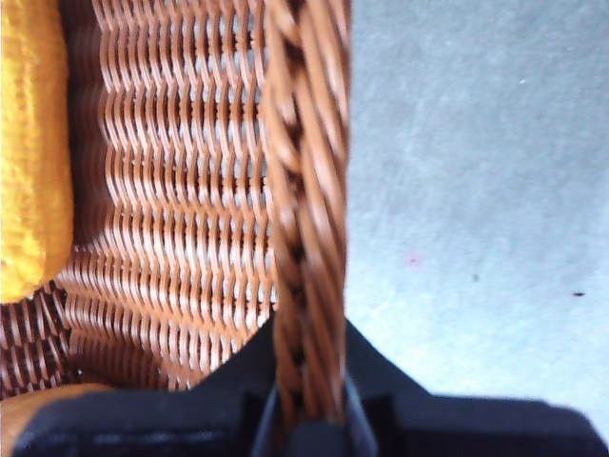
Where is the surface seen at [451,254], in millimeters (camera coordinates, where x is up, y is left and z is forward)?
(-17, -88, 270)

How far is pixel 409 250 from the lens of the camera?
0.280 m

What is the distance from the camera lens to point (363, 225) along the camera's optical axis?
0.290 metres

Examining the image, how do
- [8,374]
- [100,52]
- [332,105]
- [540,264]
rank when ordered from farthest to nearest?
[540,264] > [8,374] > [100,52] > [332,105]

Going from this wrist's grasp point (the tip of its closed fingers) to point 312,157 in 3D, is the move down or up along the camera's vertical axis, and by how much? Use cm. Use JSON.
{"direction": "up", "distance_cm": 4.2}

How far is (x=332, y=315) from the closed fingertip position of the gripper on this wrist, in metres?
0.043

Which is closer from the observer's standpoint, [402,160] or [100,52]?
[100,52]

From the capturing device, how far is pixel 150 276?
200mm

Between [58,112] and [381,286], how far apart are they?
21.0 cm

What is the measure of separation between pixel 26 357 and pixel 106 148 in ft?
0.402

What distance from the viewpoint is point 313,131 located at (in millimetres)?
77

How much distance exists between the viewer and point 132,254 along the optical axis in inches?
7.97

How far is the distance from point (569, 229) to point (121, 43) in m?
0.249

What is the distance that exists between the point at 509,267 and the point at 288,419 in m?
0.210

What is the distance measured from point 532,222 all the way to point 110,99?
232 mm

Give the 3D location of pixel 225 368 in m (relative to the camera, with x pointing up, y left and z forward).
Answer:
(-0.029, 0.017, 0.087)

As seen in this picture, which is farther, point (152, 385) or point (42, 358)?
point (42, 358)

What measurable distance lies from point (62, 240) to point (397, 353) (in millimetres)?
214

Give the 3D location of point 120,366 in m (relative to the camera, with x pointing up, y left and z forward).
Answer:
(-0.069, 0.095, 0.215)

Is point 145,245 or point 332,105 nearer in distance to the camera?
point 332,105

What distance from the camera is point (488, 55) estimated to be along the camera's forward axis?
0.244m

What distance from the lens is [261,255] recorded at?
0.172 meters

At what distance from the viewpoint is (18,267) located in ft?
0.640

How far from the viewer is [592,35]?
22.4 cm

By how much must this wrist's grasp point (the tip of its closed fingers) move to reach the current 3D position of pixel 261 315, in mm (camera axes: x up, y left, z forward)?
(-6, 22, 50)

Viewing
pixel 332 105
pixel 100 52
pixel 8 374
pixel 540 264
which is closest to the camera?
pixel 332 105

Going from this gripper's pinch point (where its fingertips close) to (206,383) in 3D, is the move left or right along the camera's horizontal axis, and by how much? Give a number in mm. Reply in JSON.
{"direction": "left", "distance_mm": 21}
